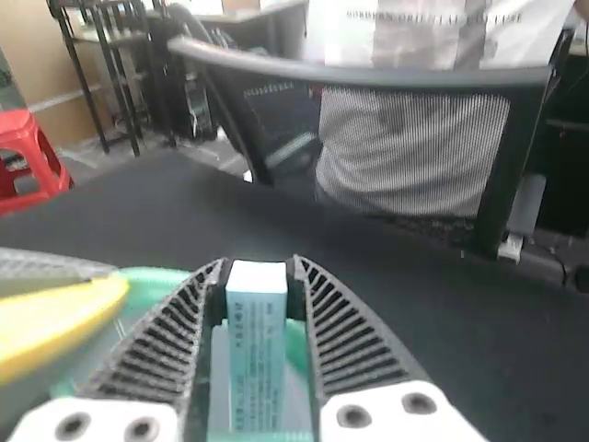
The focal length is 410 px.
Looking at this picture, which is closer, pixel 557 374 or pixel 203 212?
pixel 557 374

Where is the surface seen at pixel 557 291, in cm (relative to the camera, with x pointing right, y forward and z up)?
(24.9, 41.0, -6.9)

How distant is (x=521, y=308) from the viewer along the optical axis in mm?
393

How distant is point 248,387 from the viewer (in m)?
0.143

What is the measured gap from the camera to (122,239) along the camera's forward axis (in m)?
0.499

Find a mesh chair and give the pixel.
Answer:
(405, 138)

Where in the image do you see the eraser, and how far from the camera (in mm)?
(255,345), 134 mm

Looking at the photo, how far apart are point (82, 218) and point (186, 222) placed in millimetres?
138

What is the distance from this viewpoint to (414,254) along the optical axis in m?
0.460

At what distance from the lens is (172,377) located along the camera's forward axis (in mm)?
90

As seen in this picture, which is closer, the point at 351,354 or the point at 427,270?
the point at 351,354

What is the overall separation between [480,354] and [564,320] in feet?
0.311

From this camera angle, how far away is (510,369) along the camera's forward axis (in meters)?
0.342

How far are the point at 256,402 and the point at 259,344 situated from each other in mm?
27

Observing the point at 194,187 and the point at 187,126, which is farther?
the point at 187,126

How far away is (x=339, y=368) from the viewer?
93 millimetres

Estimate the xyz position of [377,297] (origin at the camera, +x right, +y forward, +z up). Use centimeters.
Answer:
(7.3, 41.0, -7.6)

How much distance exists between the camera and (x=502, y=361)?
13.72 inches

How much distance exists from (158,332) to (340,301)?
0.047 meters
